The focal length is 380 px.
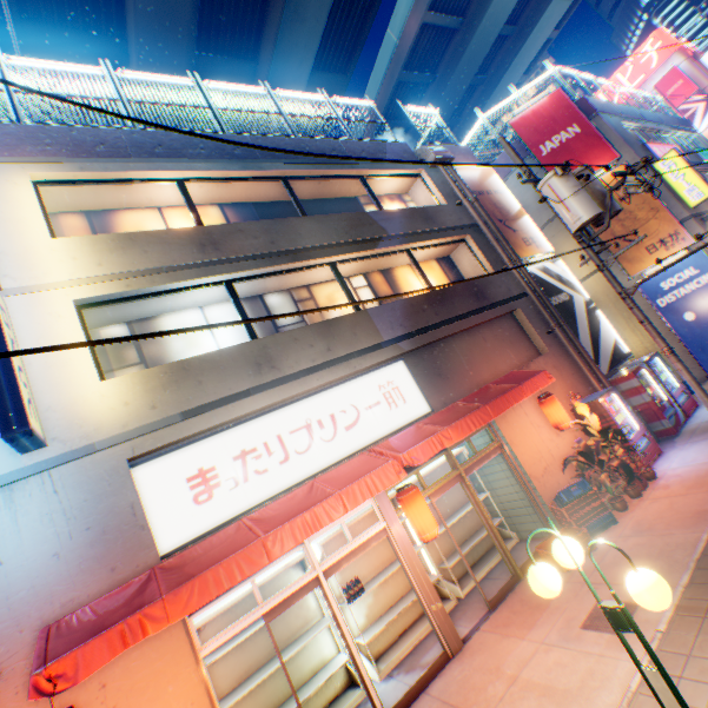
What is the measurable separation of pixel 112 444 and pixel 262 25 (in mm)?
23864

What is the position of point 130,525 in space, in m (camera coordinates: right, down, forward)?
(-3.25, 2.49, 5.49)

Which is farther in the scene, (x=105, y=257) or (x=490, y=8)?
(x=490, y=8)

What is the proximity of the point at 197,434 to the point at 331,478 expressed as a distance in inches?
97.3

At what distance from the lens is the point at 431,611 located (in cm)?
689

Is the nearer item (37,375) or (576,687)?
(576,687)

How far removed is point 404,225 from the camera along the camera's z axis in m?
11.5

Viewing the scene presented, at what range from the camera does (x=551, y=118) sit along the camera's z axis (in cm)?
1695

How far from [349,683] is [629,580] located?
6654mm

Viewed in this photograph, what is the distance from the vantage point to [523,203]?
17.7 meters

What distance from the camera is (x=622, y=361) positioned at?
12.9m

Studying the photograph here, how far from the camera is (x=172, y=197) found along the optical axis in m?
9.29

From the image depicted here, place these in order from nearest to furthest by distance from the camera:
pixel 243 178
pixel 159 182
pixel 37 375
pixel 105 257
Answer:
pixel 37 375 < pixel 105 257 < pixel 159 182 < pixel 243 178

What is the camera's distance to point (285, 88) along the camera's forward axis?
22140mm

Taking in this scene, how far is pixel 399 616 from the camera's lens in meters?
8.29

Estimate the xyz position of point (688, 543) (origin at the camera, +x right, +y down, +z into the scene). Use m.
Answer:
(5.53, 3.13, 6.34)

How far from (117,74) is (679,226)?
2008 cm

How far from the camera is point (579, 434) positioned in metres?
10.6

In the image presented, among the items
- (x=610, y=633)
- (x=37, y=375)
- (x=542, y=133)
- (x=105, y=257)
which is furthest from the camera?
(x=542, y=133)

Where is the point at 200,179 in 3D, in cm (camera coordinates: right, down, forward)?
(-377, -430, 918)

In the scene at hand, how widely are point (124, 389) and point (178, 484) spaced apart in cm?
182

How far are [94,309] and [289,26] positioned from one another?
2026cm

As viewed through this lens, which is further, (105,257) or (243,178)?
(243,178)
